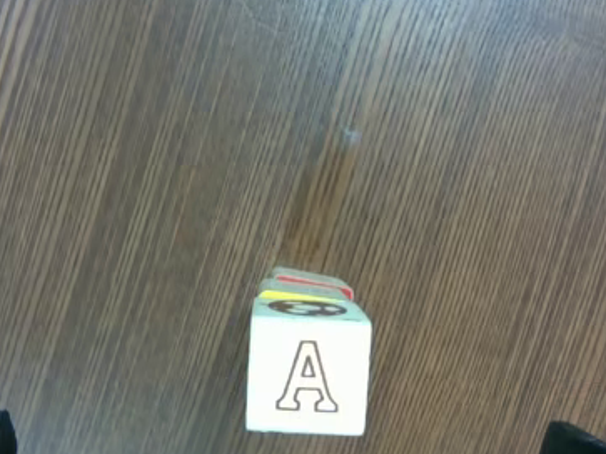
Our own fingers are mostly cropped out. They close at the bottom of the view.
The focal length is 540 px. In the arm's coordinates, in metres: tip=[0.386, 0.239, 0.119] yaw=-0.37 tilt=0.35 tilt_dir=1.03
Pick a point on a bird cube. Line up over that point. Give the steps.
Bird cube: at (309, 334)
Spot straight below the gripper: (266, 370)
Gap right in the picture ≈ 0.010 m
Gap up in the picture ≈ 0.009 m
Picture right, in the arm's axes = (cos(yaw), sin(yaw)) = (cos(-0.37), sin(-0.37)) = (0.932, -0.362)
Picture up, in the arm's axes = (-sin(yaw), cos(yaw)) = (0.362, 0.932)
Move = gap right * picture right + gap up * picture up = 0.010 * (0.932, -0.362) + 0.009 * (0.362, 0.932) = (0.013, 0.005) m
New position = tip + move = (0.386, 0.239) + (0.013, 0.005) = (0.399, 0.244) m
Distance to move = sqrt(0.013^2 + 0.005^2) = 0.014 m
Lined up before moving (within 0.02 m)? 0.014 < 0.02, so yes
